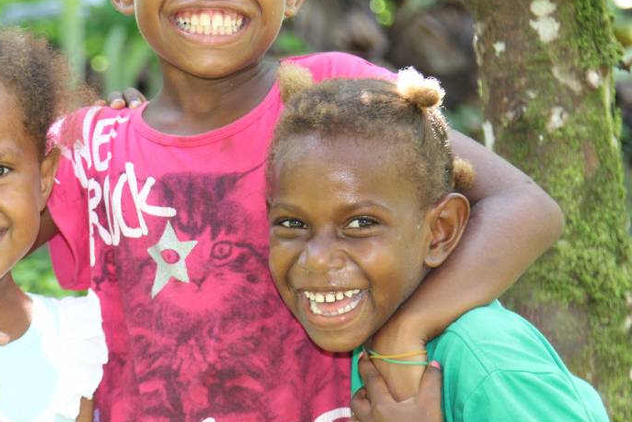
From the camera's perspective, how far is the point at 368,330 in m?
1.86

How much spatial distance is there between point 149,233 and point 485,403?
66 centimetres

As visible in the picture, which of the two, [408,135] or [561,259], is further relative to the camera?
[561,259]

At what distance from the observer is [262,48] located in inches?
82.7

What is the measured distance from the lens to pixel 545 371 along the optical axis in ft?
5.69

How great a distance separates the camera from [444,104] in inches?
211

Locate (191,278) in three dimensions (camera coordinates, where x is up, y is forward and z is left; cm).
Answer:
(-12, 204, 21)

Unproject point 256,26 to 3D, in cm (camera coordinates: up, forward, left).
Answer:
(32, 206, 10)

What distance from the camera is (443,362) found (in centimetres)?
182

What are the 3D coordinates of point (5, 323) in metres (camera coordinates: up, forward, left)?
(-0.19, 2.02, 0.53)

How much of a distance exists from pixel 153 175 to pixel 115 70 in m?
3.08

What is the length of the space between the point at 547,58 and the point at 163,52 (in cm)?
75

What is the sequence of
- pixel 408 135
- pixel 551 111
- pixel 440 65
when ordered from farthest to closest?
pixel 440 65, pixel 551 111, pixel 408 135

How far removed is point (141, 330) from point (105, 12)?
3587 mm

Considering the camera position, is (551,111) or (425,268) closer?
(425,268)

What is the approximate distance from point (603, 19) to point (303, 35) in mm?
3022

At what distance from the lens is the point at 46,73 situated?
2067 millimetres

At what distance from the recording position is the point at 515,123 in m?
2.36

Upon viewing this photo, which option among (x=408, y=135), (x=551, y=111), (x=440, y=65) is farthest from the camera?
(x=440, y=65)

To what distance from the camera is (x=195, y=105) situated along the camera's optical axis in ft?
7.07

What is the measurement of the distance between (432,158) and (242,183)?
13.9 inches

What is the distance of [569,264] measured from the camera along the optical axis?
7.68 ft

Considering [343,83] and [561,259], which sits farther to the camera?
[561,259]
